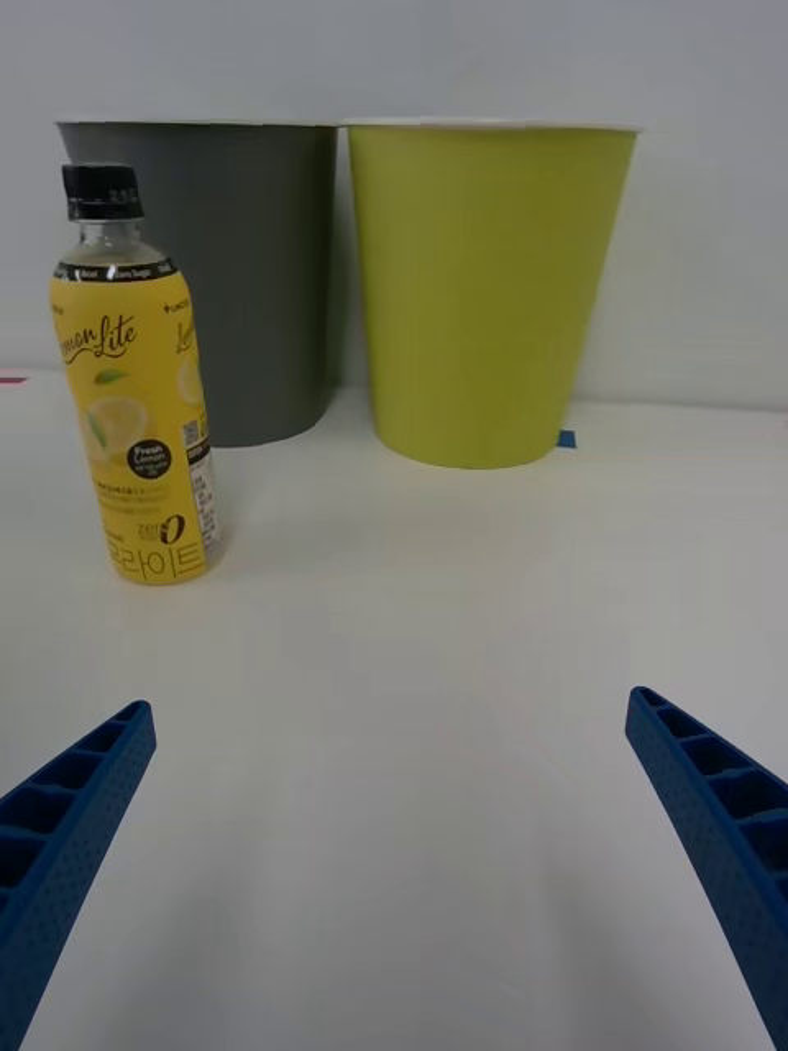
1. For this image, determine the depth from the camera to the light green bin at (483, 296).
~0.42 meters
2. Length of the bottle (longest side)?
~0.20 meters
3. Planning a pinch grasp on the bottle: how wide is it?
~0.06 meters
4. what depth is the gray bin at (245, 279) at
~0.45 meters
